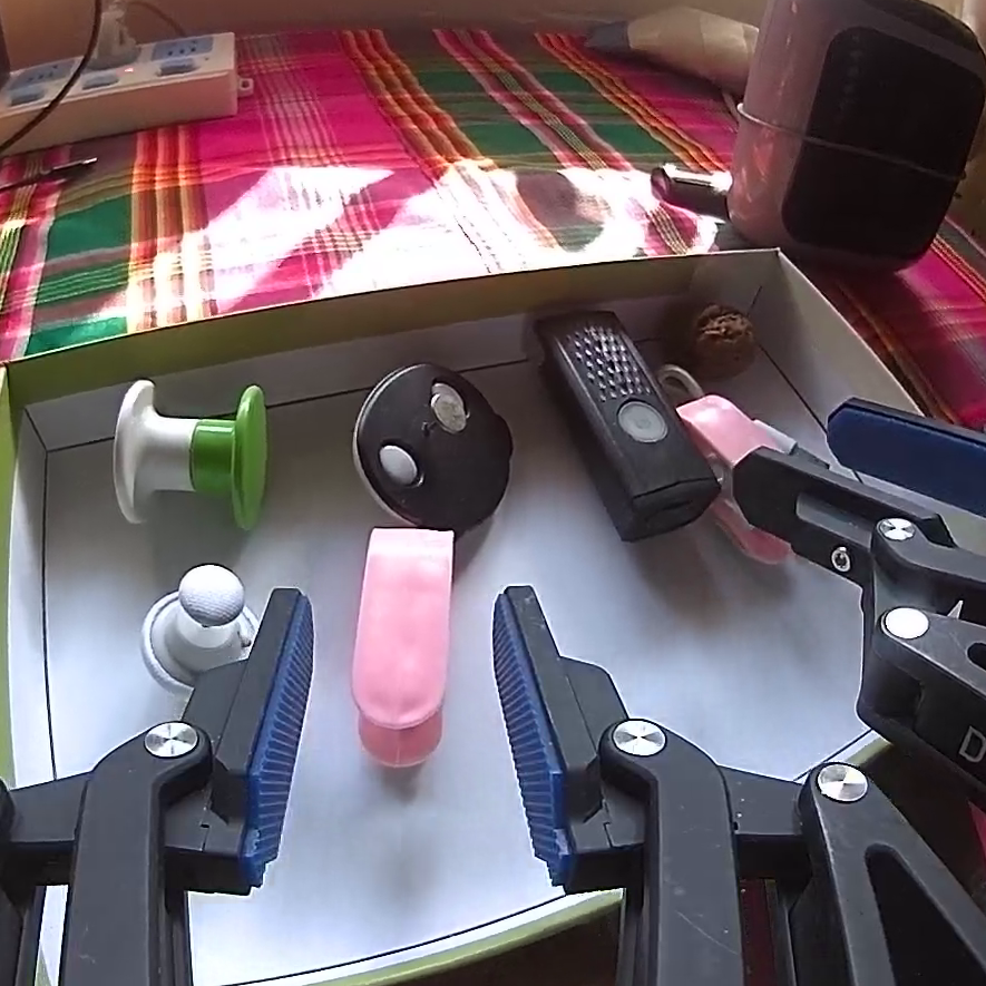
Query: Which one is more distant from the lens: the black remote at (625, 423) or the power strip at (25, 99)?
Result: power strip
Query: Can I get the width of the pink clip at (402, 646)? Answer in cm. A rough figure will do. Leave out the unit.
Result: 2
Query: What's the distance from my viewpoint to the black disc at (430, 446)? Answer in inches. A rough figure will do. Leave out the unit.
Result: 6
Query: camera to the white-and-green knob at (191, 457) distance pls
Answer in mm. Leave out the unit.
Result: 150
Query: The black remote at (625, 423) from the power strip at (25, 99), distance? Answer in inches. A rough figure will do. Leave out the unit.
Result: 13
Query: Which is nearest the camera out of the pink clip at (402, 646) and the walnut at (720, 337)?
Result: pink clip
